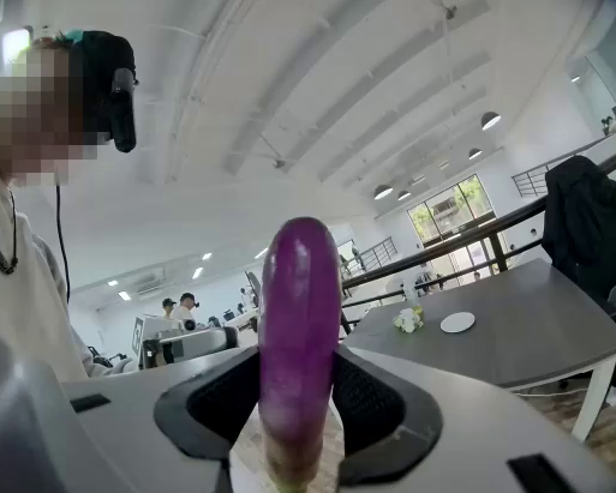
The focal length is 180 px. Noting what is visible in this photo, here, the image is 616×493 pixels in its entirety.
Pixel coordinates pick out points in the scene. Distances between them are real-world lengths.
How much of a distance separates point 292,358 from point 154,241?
2963 mm

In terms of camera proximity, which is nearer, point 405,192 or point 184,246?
point 184,246

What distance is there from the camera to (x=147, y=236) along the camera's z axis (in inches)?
80.53

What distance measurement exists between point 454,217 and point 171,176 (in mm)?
8558

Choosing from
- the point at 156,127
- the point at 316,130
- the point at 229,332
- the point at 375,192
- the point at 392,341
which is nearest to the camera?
the point at 229,332

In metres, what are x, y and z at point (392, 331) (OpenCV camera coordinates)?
(0.458, 0.449, 0.873)

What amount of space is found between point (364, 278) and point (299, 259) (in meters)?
1.48

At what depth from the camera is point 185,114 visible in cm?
159.0

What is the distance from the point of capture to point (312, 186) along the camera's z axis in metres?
5.14

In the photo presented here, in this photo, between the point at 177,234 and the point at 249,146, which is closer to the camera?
the point at 177,234

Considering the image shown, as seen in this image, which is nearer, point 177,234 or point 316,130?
point 177,234

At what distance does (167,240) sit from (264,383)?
116.66 inches

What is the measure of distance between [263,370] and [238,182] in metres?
3.85

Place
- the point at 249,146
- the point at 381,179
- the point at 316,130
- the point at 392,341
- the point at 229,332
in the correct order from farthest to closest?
the point at 381,179 > the point at 316,130 > the point at 249,146 > the point at 392,341 > the point at 229,332

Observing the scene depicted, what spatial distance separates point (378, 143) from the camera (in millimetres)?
4498

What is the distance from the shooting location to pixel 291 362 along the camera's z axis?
0.08 meters

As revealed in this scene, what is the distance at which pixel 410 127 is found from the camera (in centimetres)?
415.7

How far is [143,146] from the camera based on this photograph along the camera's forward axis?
1.68 metres

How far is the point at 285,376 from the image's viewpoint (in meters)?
0.08

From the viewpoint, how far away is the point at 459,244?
3.255ft

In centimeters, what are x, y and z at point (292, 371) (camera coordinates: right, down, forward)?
(-0.7, 6.4, 8.1)

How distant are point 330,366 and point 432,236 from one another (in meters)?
8.07

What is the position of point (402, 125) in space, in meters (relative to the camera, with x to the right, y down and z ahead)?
(2.420, -3.109, 3.987)
